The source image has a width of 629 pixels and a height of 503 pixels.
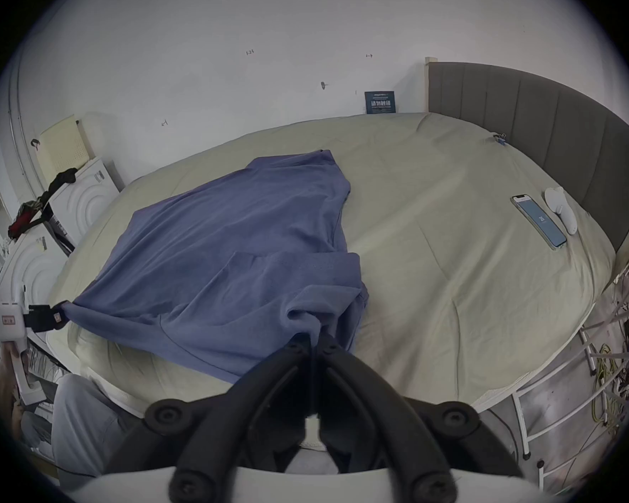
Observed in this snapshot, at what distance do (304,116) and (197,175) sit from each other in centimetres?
69.7

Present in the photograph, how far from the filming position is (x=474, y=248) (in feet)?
0.723

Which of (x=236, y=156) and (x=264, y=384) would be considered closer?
(x=264, y=384)

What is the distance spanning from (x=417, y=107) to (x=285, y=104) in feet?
2.524

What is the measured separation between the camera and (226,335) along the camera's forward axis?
170 mm

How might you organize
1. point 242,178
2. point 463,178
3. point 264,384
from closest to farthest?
point 264,384
point 463,178
point 242,178

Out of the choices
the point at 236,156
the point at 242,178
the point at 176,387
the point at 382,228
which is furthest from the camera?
the point at 236,156

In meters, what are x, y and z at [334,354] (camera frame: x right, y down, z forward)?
(0.009, 0.046, 0.083)

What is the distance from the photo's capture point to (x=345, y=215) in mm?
308

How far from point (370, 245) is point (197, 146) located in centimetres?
125.6

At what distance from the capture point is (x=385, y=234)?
26.7 centimetres

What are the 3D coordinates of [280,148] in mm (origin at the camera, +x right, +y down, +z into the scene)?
(-109, -326, 585)

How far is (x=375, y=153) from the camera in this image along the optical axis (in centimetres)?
44.3

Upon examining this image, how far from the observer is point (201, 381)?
170 mm

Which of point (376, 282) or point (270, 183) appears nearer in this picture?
point (376, 282)

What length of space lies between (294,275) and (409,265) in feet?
0.451

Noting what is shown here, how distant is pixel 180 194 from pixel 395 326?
596 mm

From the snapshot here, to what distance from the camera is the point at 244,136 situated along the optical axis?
0.889m

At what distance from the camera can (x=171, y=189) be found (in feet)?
1.848

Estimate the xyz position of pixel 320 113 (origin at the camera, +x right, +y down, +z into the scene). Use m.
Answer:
(0.029, -0.756, 0.941)

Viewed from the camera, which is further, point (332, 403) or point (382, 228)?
point (382, 228)

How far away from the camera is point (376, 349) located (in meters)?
0.171

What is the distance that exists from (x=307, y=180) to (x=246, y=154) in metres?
0.373
